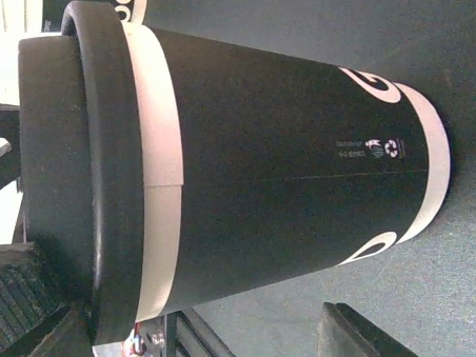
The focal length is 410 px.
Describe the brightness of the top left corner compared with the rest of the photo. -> Much brighter, nearly washed out
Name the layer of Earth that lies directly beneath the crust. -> The mantle
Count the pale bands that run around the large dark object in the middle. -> Two
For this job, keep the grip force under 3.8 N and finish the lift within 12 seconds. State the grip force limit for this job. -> The grip force must stay under 3.8 N.
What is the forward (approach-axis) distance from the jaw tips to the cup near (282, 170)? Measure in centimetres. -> Around 1.4 cm.
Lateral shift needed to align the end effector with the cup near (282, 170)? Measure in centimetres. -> 1.7 cm to the right.
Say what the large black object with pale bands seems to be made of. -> It seems to be made of paper or thin card.
